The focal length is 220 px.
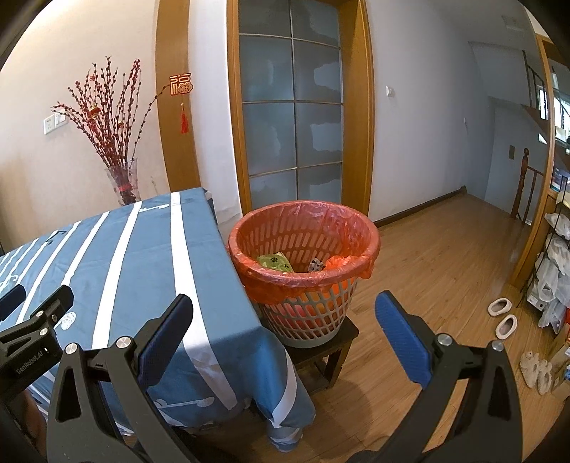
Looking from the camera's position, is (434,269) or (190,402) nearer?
(190,402)

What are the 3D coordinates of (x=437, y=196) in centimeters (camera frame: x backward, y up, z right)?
(-236.0, 46.1, 200.4)

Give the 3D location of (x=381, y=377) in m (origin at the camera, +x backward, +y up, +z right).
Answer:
(-0.744, -0.647, 0.429)

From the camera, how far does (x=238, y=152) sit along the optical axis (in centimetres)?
106.0

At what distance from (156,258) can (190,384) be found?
0.717 ft

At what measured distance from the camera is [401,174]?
1.805 metres

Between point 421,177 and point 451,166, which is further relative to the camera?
point 451,166

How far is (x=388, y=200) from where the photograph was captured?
1.865 metres

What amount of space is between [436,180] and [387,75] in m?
1.533

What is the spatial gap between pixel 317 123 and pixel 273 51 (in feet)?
2.145

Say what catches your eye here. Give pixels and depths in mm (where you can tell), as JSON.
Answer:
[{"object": "green wrapper", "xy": [274, 263], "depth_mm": 496}, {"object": "glass sliding door", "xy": [292, 107]}, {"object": "orange-red bag liner", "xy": [303, 228], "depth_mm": 554}, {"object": "small patterned scrap", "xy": [316, 265]}, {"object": "dark low stool", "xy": [333, 344], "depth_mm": 489}]

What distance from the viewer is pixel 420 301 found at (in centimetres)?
110.1

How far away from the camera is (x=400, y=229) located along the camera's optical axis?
1.872 m

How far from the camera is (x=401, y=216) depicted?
205.0cm

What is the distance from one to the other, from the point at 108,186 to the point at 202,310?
102.5 cm

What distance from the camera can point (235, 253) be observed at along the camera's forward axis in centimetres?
35.8

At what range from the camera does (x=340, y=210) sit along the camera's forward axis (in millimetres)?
491

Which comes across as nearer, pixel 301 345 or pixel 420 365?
pixel 420 365
